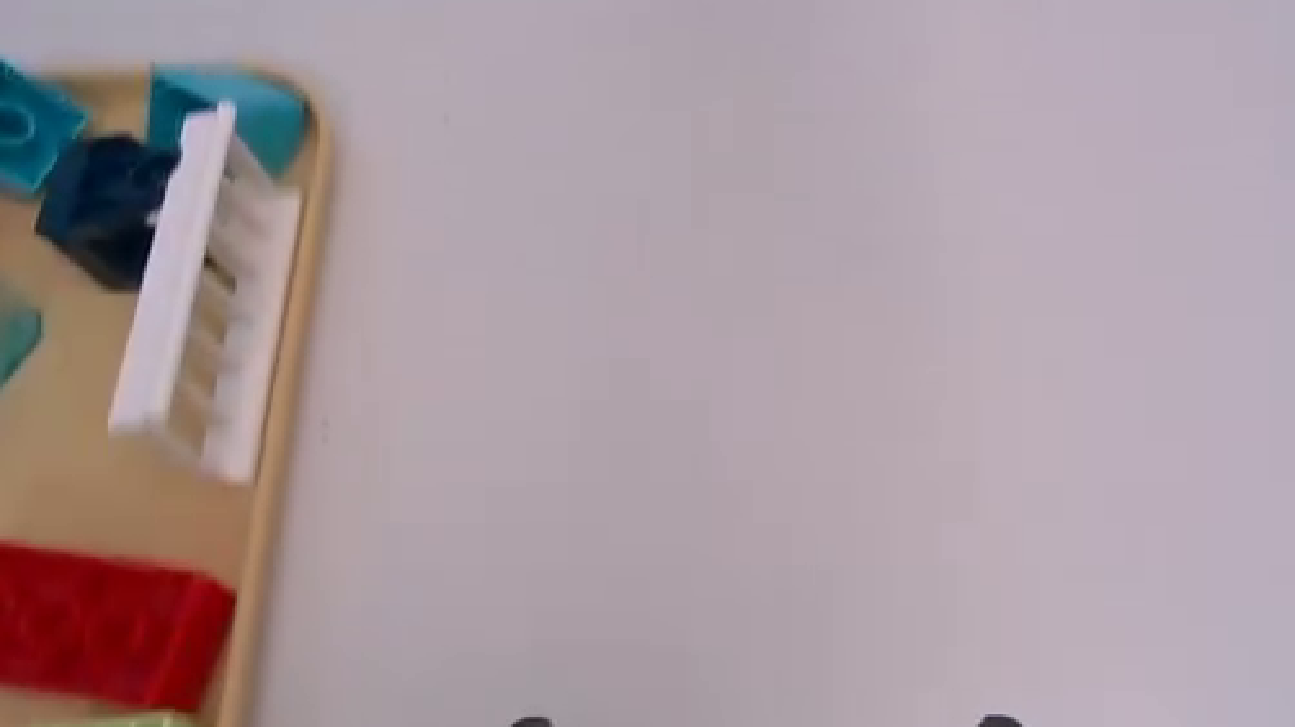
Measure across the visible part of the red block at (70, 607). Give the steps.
Actual size ≈ 3.1 cm
Endpoints: (57, 691), (79, 556)
Size in pixels = √((79 − 57)² + (691 − 556)²) = 137 px
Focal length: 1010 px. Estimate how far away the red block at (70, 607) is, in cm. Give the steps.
Depth = focal length × actual size / size in pixels = 1010 × 3.1 / 137 = 22.9 cm
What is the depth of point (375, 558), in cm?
26.1
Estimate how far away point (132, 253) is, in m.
0.282
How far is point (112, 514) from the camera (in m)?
0.264
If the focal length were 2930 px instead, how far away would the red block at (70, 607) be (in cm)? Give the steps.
Depth = focal length × actual size / size in pixels = 2930 × 3.1 / 137 = 66.3 cm
